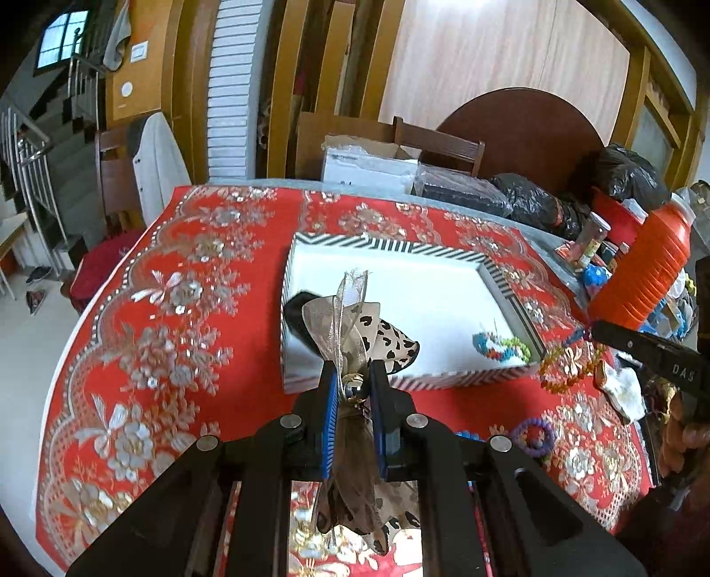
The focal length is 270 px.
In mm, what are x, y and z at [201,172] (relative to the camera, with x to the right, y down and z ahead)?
(-670, -548, 961)

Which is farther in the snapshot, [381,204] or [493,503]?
[381,204]

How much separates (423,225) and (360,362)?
0.48 metres

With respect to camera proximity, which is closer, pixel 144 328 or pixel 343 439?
pixel 343 439

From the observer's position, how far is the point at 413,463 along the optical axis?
0.215 ft

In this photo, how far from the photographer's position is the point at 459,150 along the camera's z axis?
2.950 feet

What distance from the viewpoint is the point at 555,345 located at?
35.8cm

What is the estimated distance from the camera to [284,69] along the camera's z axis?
0.72 metres

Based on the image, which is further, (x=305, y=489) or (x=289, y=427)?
(x=305, y=489)

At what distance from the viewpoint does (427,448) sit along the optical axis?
6.5cm

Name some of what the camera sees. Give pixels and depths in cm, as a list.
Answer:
- leopard-print bow [355,337]: 13.5 cm

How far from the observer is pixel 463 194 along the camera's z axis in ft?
2.33

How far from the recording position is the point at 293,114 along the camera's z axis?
2.978 feet

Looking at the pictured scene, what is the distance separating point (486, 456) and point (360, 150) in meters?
0.94

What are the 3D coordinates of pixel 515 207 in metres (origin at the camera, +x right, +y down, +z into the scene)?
(0.563, -0.320, 0.804)

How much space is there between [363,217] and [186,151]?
899 mm

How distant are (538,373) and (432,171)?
711mm

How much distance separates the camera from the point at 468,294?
0.40 meters
